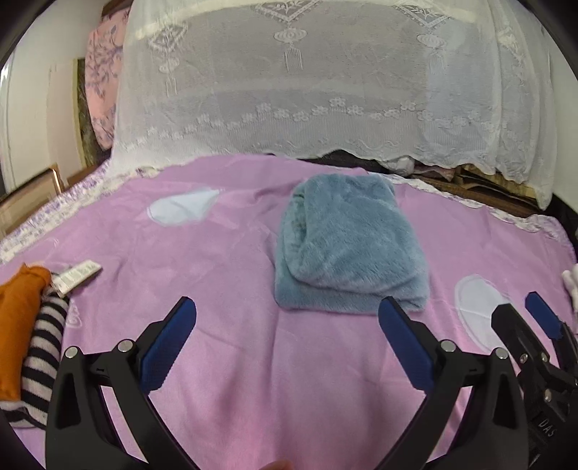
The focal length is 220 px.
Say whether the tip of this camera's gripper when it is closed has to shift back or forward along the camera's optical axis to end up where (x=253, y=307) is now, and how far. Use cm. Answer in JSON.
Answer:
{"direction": "forward", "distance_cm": 8.7}

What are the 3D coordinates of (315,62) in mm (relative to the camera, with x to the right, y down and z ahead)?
(88, -527, 513)

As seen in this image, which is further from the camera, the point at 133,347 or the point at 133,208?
the point at 133,208

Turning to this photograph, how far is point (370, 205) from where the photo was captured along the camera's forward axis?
0.28 meters

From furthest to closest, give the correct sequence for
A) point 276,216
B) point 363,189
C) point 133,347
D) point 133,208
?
point 133,208, point 276,216, point 363,189, point 133,347

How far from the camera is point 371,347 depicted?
19.5 centimetres

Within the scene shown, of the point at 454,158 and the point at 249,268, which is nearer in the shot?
the point at 249,268

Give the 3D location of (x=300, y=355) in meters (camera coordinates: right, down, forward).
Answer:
(0.013, 0.112, 0.191)

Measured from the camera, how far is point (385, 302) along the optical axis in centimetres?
10.2

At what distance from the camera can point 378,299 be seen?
0.22 meters

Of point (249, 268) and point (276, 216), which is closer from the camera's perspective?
point (249, 268)

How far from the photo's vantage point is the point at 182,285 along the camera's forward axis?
0.24m

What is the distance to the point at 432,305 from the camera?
0.759 feet

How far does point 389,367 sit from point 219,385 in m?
0.16

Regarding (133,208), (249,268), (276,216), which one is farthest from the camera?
(133,208)

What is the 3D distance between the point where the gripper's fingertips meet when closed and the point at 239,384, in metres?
0.10

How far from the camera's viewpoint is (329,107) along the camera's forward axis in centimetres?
58.7

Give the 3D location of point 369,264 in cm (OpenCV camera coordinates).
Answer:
(8.1, 2.6, 20.7)

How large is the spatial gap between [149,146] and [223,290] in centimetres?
75.0

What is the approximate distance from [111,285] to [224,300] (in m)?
0.17

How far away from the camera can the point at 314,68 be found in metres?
0.53

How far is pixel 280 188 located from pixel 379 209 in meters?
0.23

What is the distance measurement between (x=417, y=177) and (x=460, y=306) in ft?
1.68

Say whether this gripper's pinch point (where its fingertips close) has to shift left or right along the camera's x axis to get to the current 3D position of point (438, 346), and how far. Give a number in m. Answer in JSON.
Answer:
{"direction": "right", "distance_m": 0.058}

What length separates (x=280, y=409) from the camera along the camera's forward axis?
0.471 feet

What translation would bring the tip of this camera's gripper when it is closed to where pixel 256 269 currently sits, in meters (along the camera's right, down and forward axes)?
(-0.037, 0.003, 0.134)

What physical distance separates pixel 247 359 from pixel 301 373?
0.05m
